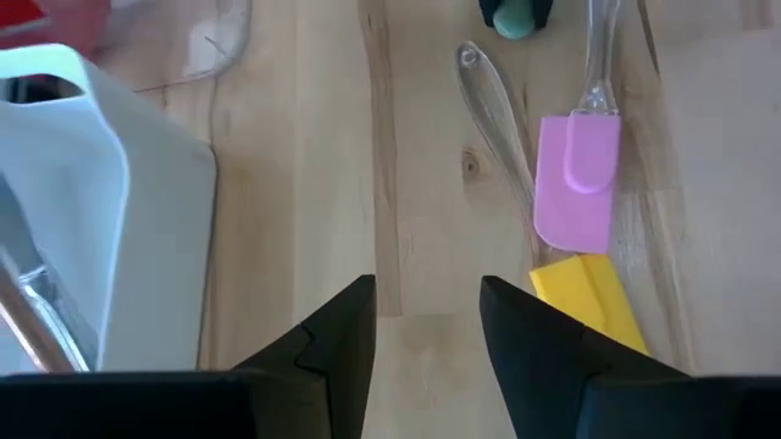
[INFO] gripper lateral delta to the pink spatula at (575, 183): Right by 6.5 cm
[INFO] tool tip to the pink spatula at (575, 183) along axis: 6.2 cm
